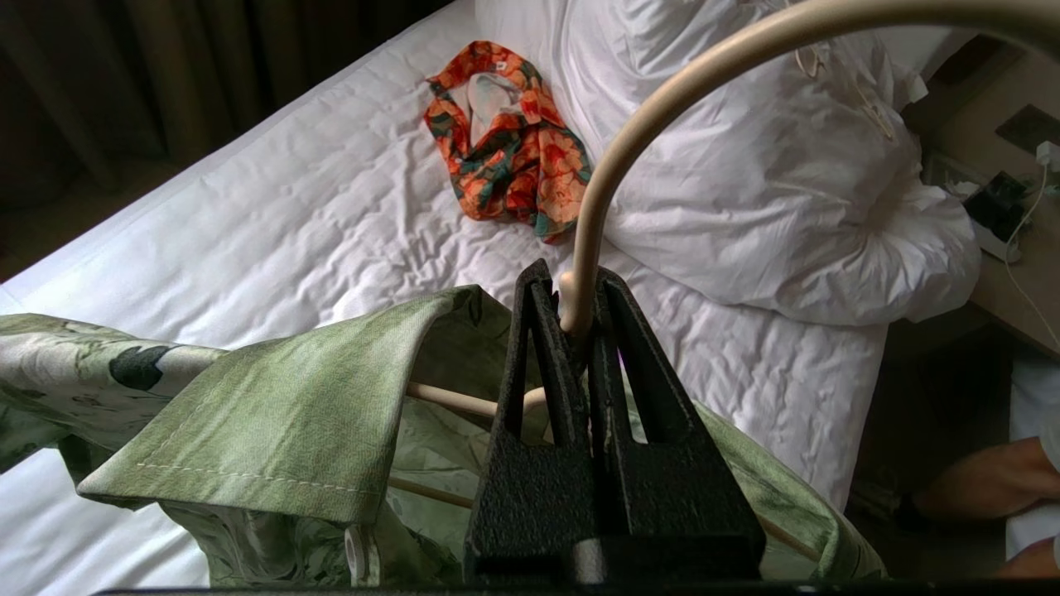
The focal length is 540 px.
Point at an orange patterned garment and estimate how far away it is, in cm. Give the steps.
Position in the image: (513, 151)
Edge pixels: (451, 180), (558, 115)
Span in the image = sqrt((558 - 451)^2 + (180 - 115)^2) = 125 px
Actual span ≈ 22.2 cm
Distance from the camera = focal length * actual span / span in the image = 540 * 22.2 / 125 = 95.9 cm
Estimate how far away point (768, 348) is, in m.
0.930
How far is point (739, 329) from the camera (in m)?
0.936
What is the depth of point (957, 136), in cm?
143.2
